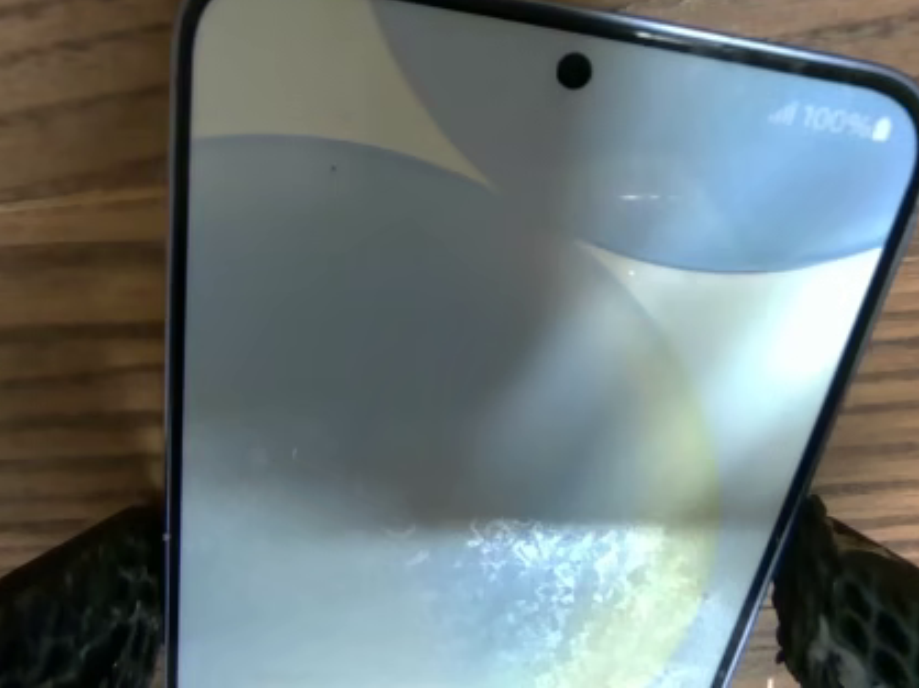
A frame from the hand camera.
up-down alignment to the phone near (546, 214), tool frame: up by 4.6 centimetres
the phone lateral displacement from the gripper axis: right by 0.7 centimetres
